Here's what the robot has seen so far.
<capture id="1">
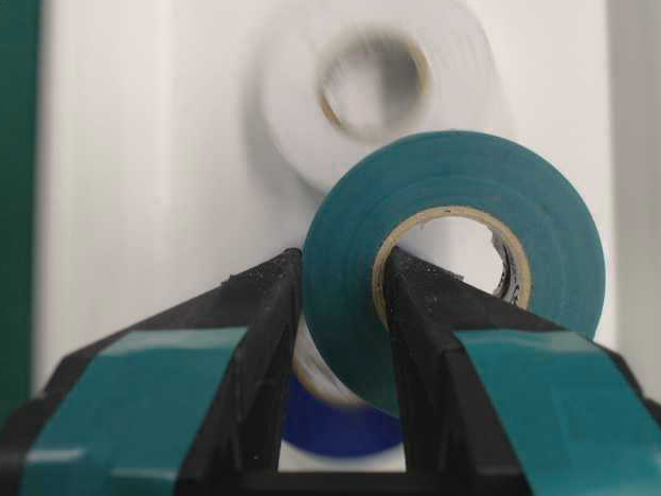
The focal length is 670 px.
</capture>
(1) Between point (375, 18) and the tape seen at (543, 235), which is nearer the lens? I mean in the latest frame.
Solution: The tape seen at (543, 235).
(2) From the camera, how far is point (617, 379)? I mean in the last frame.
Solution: About 8.1 cm.
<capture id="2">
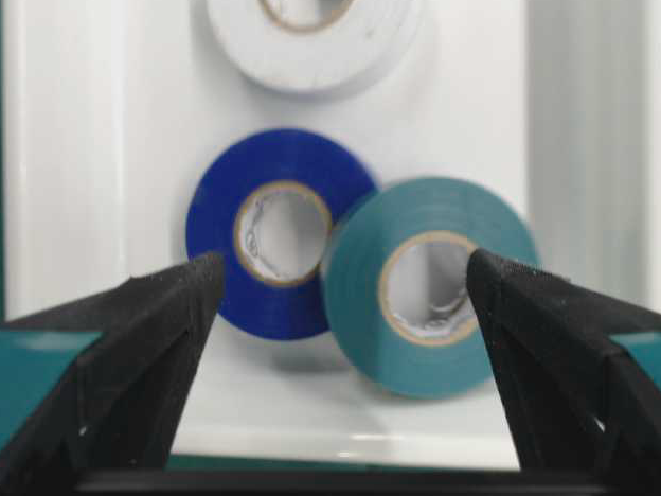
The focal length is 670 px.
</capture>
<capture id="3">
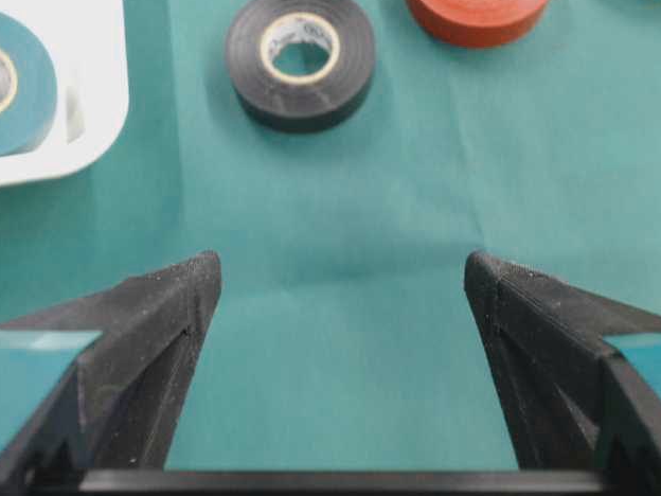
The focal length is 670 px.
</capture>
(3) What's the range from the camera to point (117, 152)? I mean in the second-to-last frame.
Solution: About 26.6 cm.
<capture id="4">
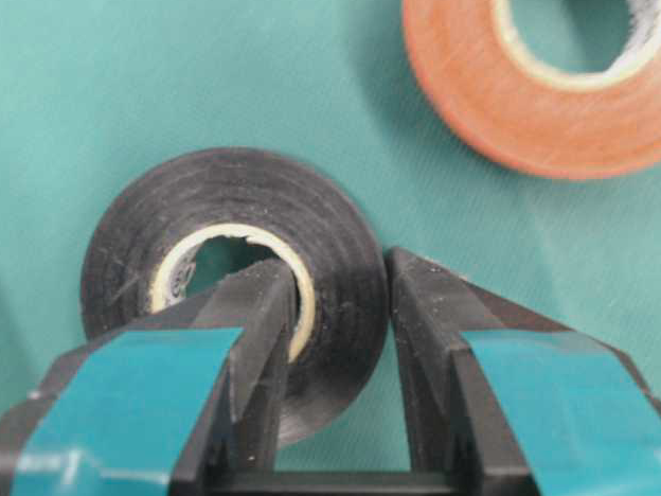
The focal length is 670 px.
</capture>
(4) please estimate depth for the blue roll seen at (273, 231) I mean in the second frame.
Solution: About 24.7 cm.
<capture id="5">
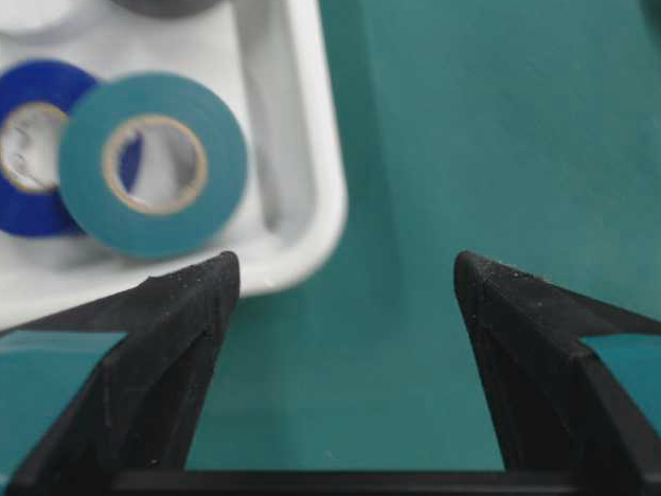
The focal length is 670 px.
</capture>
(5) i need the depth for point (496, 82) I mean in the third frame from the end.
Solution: About 32.7 cm.
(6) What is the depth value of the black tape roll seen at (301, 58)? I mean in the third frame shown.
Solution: About 33.1 cm.
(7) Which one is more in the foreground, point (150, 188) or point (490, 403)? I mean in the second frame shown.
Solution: Point (490, 403).
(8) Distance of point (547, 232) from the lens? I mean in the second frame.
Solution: About 23.5 cm.
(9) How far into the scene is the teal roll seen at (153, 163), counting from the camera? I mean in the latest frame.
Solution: About 28.5 cm.
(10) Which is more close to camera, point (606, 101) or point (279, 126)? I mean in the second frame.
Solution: Point (606, 101).
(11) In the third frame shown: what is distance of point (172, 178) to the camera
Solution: About 31.5 cm.
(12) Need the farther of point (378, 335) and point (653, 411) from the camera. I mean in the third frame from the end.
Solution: Point (378, 335).
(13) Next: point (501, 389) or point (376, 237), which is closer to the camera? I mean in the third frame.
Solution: Point (501, 389).
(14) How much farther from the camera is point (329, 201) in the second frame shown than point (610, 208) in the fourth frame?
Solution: 7.0 cm.
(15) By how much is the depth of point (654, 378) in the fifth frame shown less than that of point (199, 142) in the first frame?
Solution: 15.8 cm.
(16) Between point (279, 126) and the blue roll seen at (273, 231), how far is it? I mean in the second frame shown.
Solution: About 4.0 cm.
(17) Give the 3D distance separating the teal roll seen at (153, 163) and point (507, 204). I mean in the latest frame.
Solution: About 14.7 cm.
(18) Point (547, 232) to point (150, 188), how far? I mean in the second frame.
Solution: About 15.0 cm.
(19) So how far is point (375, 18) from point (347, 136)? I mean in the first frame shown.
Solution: About 3.8 cm.
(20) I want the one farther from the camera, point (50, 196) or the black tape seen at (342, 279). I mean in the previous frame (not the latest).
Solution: Point (50, 196).
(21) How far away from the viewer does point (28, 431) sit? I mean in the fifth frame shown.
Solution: About 9.0 cm.
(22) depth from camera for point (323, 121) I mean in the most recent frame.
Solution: About 23.5 cm.
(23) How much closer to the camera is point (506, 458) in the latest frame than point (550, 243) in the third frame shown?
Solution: 17.8 cm.
